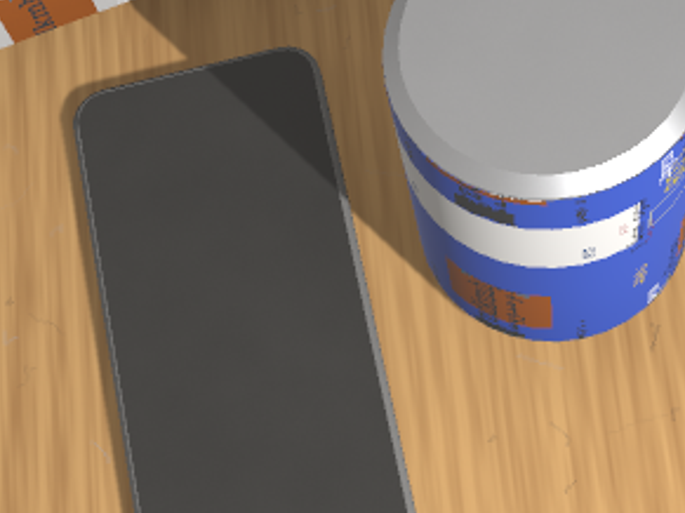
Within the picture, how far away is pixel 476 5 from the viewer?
41.6 centimetres

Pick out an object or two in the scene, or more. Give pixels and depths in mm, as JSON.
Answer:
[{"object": "phone", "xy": [241, 328], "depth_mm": 504}, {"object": "can", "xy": [549, 116], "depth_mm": 404}]

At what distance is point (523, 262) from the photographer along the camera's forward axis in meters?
0.440

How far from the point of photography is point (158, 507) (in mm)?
489

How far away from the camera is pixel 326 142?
521mm

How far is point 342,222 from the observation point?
0.512m

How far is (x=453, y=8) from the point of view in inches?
16.39
